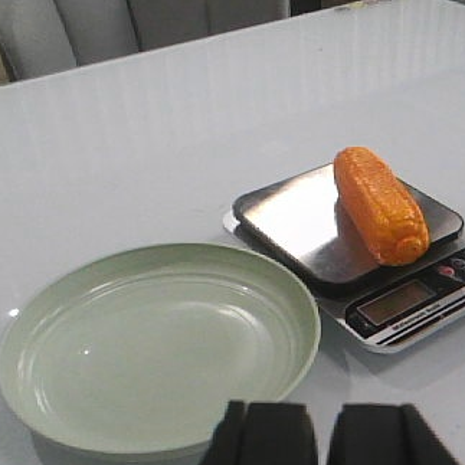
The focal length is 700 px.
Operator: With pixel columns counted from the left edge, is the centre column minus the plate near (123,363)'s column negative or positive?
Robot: positive
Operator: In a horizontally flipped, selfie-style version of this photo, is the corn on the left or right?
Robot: left
